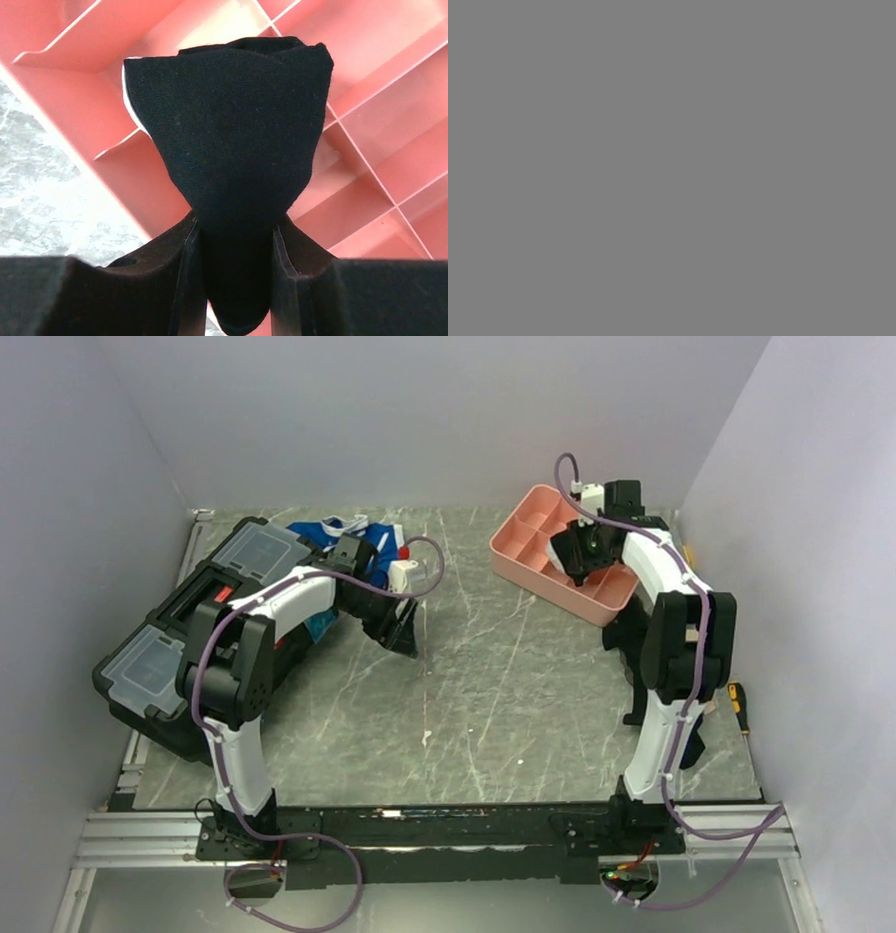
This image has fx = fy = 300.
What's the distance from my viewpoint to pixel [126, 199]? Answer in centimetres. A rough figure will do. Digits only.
16
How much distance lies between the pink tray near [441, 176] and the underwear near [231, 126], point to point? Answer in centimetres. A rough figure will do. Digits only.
16
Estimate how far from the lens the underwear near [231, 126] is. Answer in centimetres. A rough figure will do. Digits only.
9
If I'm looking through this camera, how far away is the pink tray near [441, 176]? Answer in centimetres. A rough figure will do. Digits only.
18
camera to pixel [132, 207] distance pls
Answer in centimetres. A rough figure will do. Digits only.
16
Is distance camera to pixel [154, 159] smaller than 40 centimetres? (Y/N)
Y.
